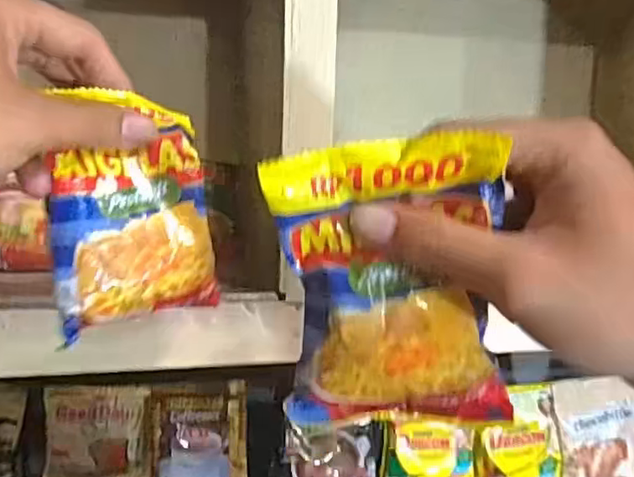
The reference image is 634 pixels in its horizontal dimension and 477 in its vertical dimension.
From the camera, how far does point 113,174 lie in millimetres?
286

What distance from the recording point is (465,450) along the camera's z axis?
1.844ft

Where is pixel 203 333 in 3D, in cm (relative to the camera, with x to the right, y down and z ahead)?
(-6.9, 5.8, 37.4)

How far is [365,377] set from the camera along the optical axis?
243 millimetres

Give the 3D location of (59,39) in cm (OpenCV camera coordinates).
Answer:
(-11.0, -8.4, 26.3)

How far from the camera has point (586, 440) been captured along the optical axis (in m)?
0.585

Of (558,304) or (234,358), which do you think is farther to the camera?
(234,358)

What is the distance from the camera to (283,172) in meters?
0.221

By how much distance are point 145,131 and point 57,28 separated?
56mm

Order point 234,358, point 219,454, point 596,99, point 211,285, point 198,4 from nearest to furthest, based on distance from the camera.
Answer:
point 211,285
point 234,358
point 219,454
point 198,4
point 596,99

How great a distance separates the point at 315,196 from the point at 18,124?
0.384ft

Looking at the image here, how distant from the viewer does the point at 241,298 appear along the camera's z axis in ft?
1.234

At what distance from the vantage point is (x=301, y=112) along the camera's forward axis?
1.198ft

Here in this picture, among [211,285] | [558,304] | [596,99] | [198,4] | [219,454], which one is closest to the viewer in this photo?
[558,304]

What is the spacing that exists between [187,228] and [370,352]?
0.113m

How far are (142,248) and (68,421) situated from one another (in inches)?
11.38

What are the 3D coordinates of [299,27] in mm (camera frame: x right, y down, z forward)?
(-10, -123, 361)

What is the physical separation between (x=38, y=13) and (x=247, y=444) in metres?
0.395

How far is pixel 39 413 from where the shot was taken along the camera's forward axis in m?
0.499

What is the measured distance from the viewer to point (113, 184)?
0.934ft

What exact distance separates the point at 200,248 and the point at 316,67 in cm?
13.5

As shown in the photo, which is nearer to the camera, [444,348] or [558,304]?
[558,304]

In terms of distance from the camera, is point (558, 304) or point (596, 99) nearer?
point (558, 304)
